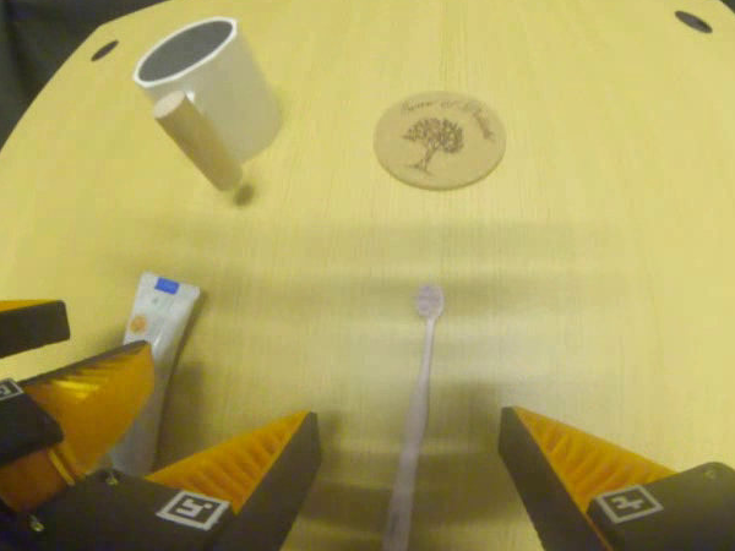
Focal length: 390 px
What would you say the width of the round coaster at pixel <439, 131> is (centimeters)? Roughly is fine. 9 centimeters.
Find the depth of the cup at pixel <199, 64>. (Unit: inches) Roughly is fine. 7 inches.
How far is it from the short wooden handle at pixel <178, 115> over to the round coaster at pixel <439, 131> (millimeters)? 174 millimeters.
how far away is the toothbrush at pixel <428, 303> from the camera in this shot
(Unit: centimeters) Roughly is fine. 21 centimeters.
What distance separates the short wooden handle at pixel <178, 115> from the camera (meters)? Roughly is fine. 0.16 meters.
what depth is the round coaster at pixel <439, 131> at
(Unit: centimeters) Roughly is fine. 27 centimeters.
